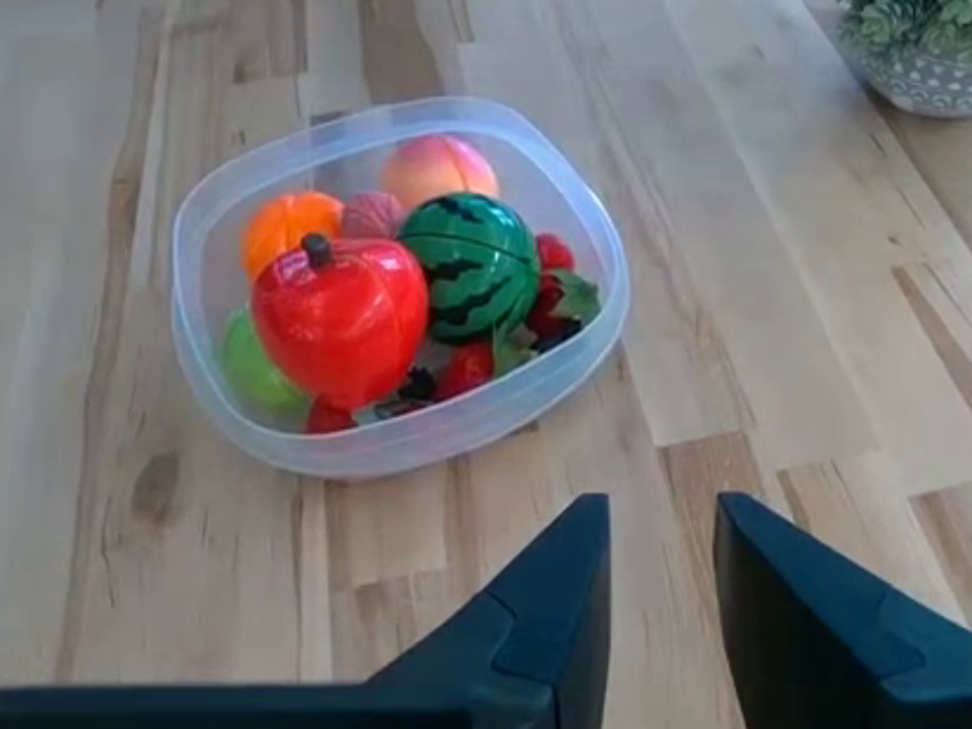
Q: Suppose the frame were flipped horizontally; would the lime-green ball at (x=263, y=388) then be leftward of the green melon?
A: No.
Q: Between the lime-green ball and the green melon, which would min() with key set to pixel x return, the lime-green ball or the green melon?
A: The lime-green ball.
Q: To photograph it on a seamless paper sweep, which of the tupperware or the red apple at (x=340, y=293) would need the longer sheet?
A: The tupperware.
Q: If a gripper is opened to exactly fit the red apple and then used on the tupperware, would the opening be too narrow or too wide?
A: Too narrow.
